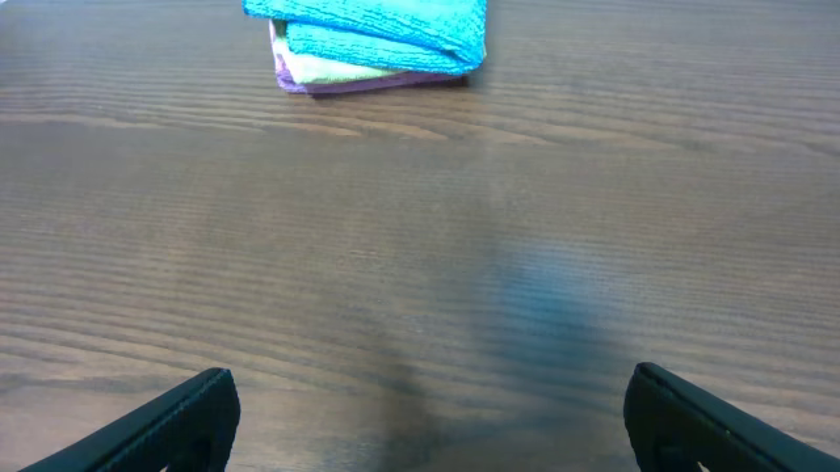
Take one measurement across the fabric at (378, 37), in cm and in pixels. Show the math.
True span: about 13.2 cm
Edges: (288, 37), (483, 37)
Apparent span = 483 - 288 = 195 px
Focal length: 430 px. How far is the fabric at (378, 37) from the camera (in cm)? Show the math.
Depth = focal length * true span / apparent span = 430 * 13.2 / 195 = 29.1 cm
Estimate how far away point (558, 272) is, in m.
0.23
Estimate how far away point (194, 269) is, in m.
0.24
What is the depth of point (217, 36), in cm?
39.9
